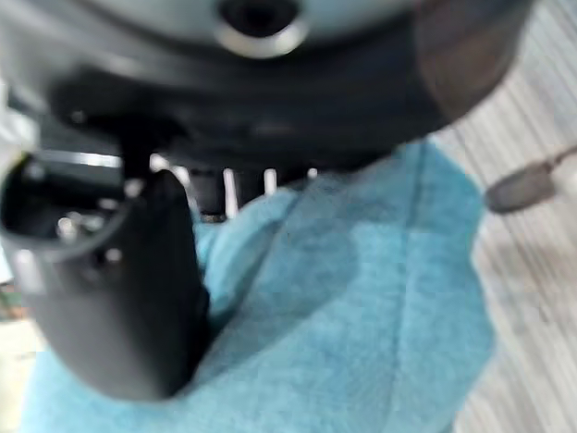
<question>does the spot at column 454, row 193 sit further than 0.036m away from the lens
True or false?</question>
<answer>true</answer>
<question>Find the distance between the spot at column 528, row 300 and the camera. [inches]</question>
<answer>Somewhere near 21.3in.</answer>
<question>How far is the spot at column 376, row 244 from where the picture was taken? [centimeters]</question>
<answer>Around 8.2cm.</answer>
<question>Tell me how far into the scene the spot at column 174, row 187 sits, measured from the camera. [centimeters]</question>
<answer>Its depth is about 6.1cm.</answer>
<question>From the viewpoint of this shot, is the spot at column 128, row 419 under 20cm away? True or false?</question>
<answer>true</answer>
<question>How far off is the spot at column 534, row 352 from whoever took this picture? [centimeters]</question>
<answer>54.0cm, roughly.</answer>
